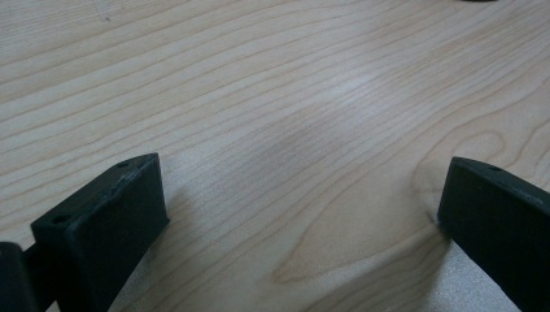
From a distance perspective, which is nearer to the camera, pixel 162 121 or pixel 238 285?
pixel 238 285

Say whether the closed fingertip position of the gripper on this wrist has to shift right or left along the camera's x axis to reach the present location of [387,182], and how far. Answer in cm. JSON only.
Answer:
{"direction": "right", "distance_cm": 3.1}

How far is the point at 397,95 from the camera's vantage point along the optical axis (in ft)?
0.389

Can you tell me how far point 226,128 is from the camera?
0.364 feet

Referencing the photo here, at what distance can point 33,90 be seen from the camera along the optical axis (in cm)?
11.7

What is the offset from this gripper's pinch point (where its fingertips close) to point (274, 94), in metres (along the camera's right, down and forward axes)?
(-0.010, -0.033, 0.004)

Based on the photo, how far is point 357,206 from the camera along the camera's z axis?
99 millimetres

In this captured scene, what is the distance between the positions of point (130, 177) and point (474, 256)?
9.2cm

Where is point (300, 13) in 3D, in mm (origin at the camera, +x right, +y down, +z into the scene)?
(12, -70, 138)

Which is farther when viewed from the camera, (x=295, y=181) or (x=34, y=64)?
(x=34, y=64)

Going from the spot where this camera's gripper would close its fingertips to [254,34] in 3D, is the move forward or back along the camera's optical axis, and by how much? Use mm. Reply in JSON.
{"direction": "forward", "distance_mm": 18}

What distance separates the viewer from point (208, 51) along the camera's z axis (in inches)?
5.01

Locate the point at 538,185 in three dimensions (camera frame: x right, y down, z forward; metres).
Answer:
(0.098, 0.011, 0.104)

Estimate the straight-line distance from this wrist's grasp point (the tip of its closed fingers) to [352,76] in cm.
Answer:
4.9

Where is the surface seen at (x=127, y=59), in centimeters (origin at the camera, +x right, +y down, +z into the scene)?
(-6.6, -4.3, 12.5)

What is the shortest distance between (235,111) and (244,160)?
2.2cm

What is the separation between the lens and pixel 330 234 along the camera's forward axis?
0.095 metres

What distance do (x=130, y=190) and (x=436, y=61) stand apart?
133 millimetres

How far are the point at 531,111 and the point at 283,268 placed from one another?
0.395 feet

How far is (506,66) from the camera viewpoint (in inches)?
4.95

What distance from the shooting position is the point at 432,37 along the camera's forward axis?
5.22 inches

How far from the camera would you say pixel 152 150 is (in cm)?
10.7

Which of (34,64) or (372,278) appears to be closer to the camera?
(372,278)

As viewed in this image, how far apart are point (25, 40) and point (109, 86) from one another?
0.168ft
